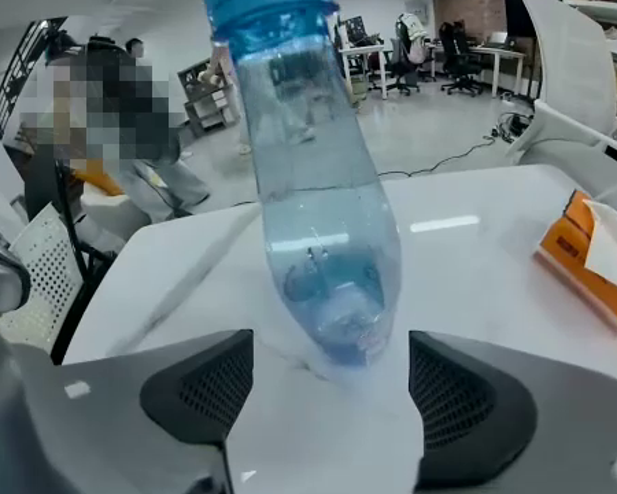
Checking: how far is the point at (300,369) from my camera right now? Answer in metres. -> 0.18 metres.
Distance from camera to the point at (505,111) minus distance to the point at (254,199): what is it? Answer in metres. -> 0.19 metres.
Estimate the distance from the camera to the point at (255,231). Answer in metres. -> 0.33 metres.
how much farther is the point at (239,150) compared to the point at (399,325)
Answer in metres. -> 1.91 metres.
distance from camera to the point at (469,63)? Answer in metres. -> 1.84 metres.
